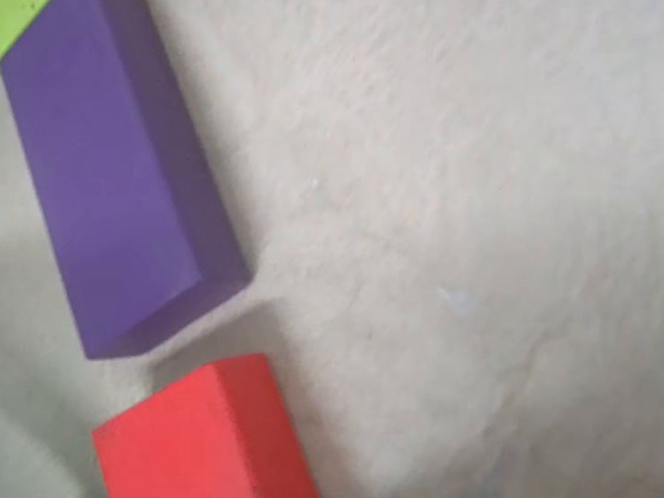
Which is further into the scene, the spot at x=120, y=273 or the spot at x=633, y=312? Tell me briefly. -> That would be the spot at x=120, y=273.
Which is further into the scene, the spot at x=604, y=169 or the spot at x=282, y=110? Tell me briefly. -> That would be the spot at x=282, y=110.
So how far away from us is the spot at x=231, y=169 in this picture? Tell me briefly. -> The spot at x=231, y=169 sits about 4.3 inches away.
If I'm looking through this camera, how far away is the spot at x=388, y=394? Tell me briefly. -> It's about 3.6 inches away.
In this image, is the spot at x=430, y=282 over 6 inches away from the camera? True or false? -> false
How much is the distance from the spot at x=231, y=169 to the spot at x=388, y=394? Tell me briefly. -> I'd say 1.8 inches.
